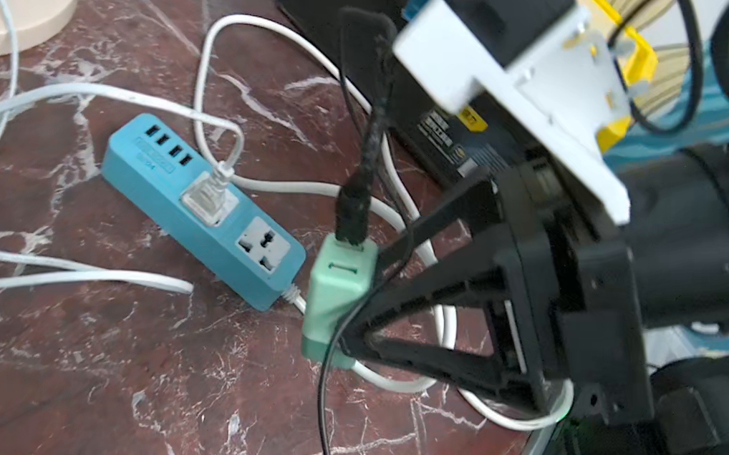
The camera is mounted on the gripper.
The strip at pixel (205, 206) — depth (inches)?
Roughly 12.7 inches.

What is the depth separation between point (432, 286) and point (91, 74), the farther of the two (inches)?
Roughly 6.9 inches.

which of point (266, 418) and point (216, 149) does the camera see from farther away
Point (216, 149).

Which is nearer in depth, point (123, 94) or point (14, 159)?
Point (14, 159).

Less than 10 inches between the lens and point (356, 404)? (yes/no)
No.

